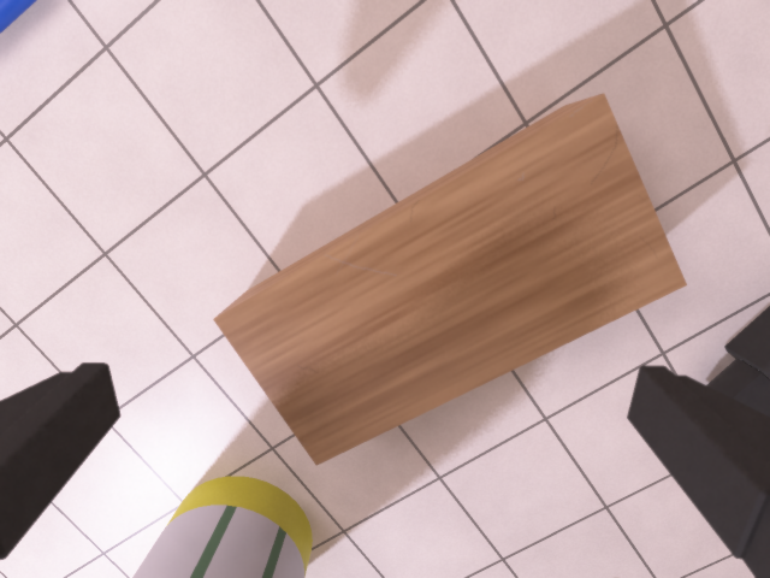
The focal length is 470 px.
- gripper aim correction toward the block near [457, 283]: right: 2.1 cm, then up: 1.1 cm
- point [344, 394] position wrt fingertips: left: 0.9 cm, then down: 2.1 cm, then forward: 3.0 cm
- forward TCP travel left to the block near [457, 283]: 3.2 cm
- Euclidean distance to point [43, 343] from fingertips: 13.3 cm
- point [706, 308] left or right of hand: right
